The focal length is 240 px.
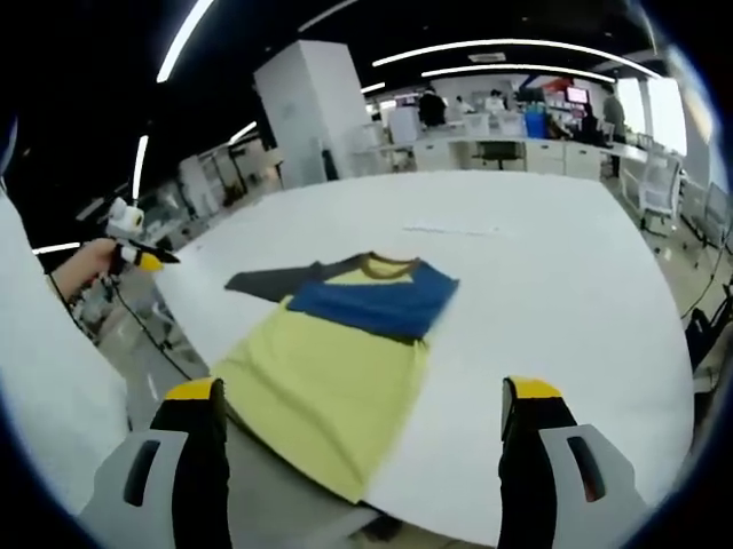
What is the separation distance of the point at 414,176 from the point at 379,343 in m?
0.951

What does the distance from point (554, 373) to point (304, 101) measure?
3381 mm

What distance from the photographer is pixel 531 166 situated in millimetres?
1682

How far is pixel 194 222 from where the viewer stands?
4.882 meters

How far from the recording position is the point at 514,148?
238.8 centimetres

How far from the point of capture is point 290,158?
312.9 centimetres

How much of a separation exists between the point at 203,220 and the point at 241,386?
624.0 cm

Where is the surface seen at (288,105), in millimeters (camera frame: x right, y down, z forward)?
(-1002, -2293, 2596)

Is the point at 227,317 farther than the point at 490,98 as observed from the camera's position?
No

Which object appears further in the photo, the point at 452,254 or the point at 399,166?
the point at 399,166

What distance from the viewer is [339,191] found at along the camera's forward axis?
120.6 cm

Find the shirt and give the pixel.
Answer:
(332, 367)

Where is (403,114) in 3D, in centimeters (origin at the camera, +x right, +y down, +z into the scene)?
(43.8, -169.7, 214.5)

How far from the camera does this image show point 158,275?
3.870 feet

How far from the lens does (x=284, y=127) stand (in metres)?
2.853

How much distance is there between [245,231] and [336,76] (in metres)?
2.809

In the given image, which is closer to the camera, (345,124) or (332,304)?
(332,304)

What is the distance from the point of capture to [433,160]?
2.240 m
